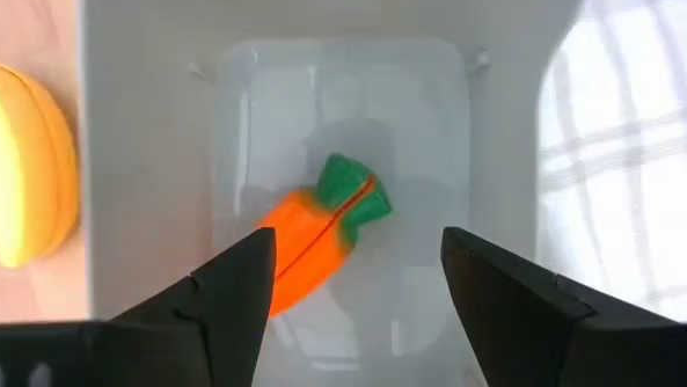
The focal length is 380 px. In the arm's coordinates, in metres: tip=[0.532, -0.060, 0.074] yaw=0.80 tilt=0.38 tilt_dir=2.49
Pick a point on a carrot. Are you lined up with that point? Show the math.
Carrot: pixel (324, 235)
Spot straight below the gripper: (359, 233)
Offset right in the image ≈ -0.014 m
Offset up in the image ≈ 0.000 m
Image right, in the arm's axes = (cos(yaw), sin(yaw)) = (cos(0.80), sin(0.80)) = (0.697, 0.717)
Image up, in the arm's axes = (-sin(yaw), cos(yaw)) = (-0.717, 0.697)
Move = offset right × image right + offset up × image up = -0.014 × (0.697, 0.717) + 0.000 × (-0.717, 0.697) = (-0.010, -0.010) m
New position = tip + move = (0.532, -0.060) + (-0.010, -0.010) = (0.522, -0.070) m
Length of the move = √((-0.010)² + (-0.010)²) = 0.014 m
Lined up (within 0.02 m)? 0.014 < 0.02, so yes
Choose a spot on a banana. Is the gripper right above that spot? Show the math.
Banana: pixel (19, 160)
Spot straight below the gripper: (359, 233)
Offset right in the image ≈ -0.145 m
Offset up in the image ≈ 0.031 m
Image right, in the arm's axes = (cos(yaw), sin(yaw)) = (cos(0.80), sin(0.80)) = (0.697, 0.717)
Image up, in the arm's axes = (-sin(yaw), cos(yaw)) = (-0.717, 0.697)
Move = offset right × image right + offset up × image up = -0.145 × (0.697, 0.717) + 0.031 × (-0.717, 0.697) = (-0.123, -0.082) m
New position = tip + move = (0.532, -0.060) + (-0.123, -0.082) = (0.409, -0.142) m
Length of the move = √((-0.123)² + (-0.082)²) = 0.148 m
Lined up (within 0.02 m)? 0.148 ≥ 0.02, so no
